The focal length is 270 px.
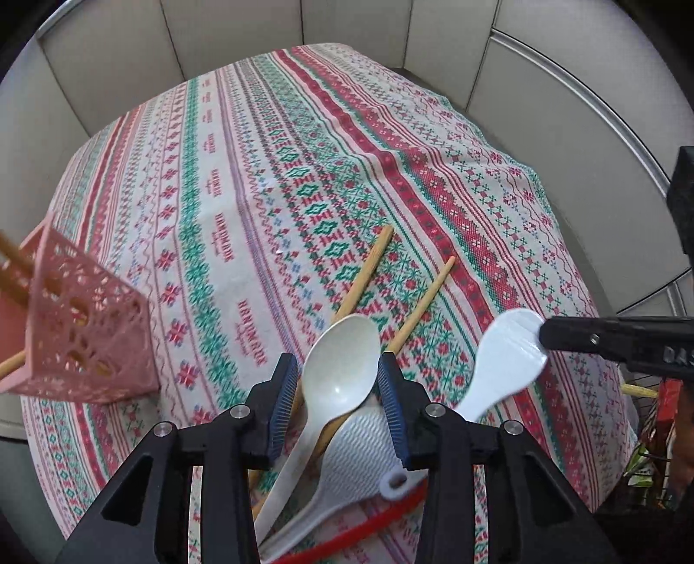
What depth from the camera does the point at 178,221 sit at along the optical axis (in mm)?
179

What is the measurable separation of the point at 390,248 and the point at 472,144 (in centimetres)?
16.2

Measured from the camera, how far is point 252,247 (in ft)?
0.560

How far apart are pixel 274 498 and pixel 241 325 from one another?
10.3cm

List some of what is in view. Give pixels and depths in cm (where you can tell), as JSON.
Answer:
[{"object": "bench", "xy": [269, 182], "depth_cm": 18.7}, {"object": "pink basket", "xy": [87, 334]}, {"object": "white rice paddle", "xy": [508, 369], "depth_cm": 13.0}, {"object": "cream spoon", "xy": [338, 378], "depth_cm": 13.1}]

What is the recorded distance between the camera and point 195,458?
6.1cm

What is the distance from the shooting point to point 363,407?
0.129m

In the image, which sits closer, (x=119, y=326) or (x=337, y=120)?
(x=119, y=326)

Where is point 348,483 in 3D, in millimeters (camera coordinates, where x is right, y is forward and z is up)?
(5, 110, -97)

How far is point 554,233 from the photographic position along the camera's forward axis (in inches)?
7.09

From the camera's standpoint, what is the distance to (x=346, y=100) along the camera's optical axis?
0.820 feet

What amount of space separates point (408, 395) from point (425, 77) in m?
1.103

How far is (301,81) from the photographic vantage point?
0.274 metres

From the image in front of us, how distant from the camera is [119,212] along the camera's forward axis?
19.5 centimetres

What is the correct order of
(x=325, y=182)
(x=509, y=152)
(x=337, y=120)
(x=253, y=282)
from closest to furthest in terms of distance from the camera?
(x=253, y=282), (x=325, y=182), (x=337, y=120), (x=509, y=152)

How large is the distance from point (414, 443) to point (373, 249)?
0.121 meters

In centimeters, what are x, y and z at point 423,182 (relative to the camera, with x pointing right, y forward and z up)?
(6.7, 19.1, 8.7)

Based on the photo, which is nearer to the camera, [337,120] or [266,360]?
[266,360]
